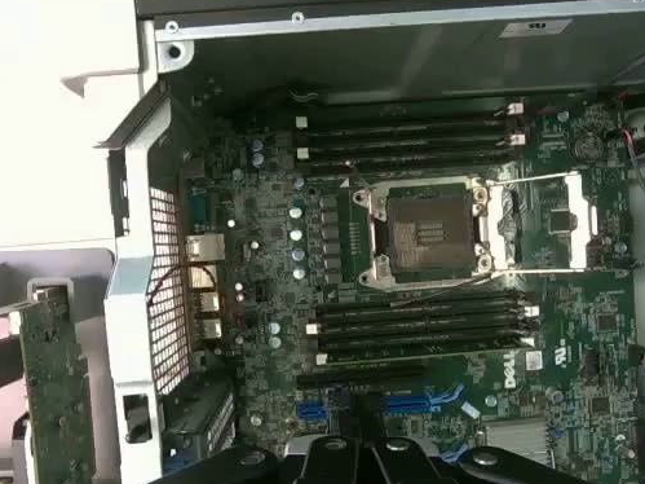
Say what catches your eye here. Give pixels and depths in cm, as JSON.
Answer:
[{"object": "gpu", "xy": [54, 394], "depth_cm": 30.7}, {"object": "open processor socket", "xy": [433, 232], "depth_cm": 34.9}]

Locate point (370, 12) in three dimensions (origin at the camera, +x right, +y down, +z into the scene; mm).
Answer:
(19, -91, 204)

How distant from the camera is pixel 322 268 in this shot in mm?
349

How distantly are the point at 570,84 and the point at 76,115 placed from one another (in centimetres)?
34.5

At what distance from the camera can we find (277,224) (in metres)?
0.35

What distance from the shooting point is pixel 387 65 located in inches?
10.99

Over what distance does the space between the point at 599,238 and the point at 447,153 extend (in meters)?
0.12

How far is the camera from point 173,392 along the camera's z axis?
0.907 feet

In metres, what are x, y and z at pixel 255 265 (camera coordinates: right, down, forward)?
(-0.046, 0.016, 0.349)

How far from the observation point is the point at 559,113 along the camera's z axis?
13.86 inches

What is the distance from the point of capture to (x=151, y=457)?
20.1cm

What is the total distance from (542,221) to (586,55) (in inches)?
4.50

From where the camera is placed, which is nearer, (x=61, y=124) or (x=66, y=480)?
(x=66, y=480)

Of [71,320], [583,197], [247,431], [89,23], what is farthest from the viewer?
[247,431]

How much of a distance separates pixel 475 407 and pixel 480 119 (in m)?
0.20

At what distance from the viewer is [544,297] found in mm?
352

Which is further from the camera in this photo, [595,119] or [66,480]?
[595,119]

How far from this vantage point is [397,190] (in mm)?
349
